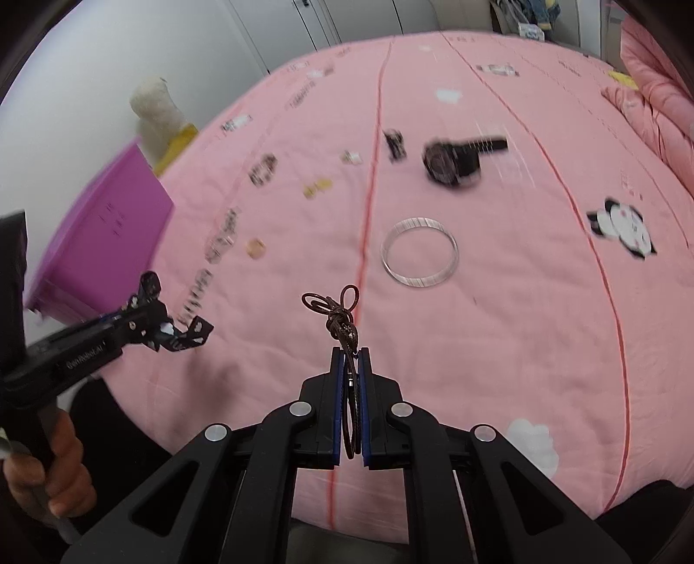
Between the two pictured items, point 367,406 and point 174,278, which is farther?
point 174,278

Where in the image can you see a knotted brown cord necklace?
(342, 321)

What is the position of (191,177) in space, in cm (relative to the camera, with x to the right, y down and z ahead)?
(-37.1, -27.9, 50.1)

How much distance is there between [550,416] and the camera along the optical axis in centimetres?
13.9

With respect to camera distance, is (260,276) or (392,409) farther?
(260,276)

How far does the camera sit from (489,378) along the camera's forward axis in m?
0.170

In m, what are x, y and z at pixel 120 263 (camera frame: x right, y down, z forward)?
(-0.366, -0.052, 0.308)

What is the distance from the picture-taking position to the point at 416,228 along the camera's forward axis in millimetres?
254

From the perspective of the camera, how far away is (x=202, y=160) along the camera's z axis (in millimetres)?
531

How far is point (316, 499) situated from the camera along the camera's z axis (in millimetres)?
162

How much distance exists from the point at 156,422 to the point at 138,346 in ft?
0.403

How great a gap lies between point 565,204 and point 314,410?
32.4 cm

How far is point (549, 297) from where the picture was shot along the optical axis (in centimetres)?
18.1

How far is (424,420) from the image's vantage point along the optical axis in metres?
0.067

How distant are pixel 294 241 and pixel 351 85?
53.6cm

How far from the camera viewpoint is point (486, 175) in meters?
0.263

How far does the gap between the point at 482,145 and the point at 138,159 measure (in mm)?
580

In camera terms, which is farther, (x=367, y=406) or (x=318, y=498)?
(x=318, y=498)
